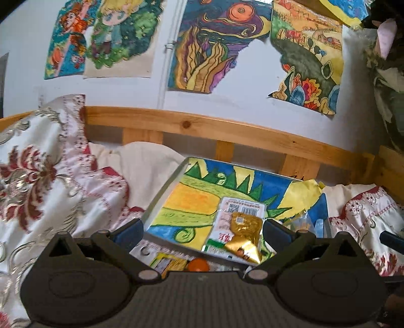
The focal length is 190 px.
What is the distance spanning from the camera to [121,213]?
1.167 feet

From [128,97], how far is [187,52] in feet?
0.737

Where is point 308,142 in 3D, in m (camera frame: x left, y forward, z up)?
(-0.286, 0.451, 0.089)

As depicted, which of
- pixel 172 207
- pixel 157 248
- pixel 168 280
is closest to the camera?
pixel 168 280

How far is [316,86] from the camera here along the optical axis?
45.3 centimetres

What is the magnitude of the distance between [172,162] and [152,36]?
0.392 meters

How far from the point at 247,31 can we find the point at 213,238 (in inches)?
21.60

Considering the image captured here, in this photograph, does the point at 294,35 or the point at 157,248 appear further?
the point at 294,35

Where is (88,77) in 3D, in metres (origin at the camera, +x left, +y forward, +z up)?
(0.391, 0.480, 0.333)

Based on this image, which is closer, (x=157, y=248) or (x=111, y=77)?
(x=157, y=248)

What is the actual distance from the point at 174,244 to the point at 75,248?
0.769ft

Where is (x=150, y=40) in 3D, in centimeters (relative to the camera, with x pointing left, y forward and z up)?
(15.7, 43.5, 40.1)

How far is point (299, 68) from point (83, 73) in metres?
0.700

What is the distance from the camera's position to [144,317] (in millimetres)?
38

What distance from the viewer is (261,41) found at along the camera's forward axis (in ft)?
1.378

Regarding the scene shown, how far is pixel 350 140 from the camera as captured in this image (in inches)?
19.53

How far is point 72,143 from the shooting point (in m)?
0.371

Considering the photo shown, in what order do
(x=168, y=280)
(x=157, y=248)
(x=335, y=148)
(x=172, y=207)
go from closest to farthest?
1. (x=168, y=280)
2. (x=157, y=248)
3. (x=172, y=207)
4. (x=335, y=148)

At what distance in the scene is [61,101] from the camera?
35.5 centimetres

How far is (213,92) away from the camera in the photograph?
492 millimetres

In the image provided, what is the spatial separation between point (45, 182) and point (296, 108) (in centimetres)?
66.3

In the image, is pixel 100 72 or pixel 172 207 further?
pixel 100 72

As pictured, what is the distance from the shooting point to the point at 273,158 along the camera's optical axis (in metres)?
0.489
